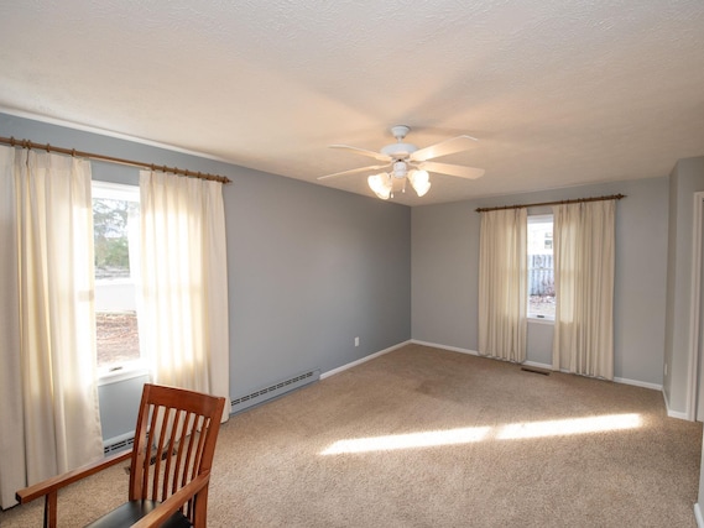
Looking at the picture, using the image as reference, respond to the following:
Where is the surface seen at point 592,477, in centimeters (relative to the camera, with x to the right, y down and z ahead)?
(167, 149, 218)

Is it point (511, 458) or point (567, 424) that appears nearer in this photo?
point (511, 458)

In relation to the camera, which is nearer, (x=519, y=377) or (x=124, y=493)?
(x=124, y=493)

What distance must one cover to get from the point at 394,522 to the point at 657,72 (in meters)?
2.75

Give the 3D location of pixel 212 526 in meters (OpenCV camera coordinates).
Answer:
(-0.79, 1.50, 1.90)

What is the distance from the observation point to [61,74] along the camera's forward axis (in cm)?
167

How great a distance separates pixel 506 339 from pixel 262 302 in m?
3.42

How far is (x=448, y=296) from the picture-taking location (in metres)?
5.26

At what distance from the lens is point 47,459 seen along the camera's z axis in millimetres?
2210

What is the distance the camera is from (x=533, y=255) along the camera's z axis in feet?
14.6

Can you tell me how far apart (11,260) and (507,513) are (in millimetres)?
3378

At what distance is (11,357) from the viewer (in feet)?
6.81

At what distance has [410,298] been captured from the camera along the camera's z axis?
18.6 ft

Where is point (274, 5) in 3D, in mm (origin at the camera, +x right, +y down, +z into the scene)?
(-271, -913, 1162)

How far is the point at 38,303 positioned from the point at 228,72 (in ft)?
6.32

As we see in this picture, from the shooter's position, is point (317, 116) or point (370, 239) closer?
point (317, 116)

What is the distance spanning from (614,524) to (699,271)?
2.30 metres

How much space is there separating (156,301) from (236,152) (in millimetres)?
1405

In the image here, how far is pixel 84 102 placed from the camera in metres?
1.96

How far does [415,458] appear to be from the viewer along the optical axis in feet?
8.13

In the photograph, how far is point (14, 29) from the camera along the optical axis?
1.32 meters

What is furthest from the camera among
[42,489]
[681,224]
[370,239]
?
[370,239]

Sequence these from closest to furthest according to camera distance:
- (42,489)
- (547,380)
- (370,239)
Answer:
(42,489), (547,380), (370,239)
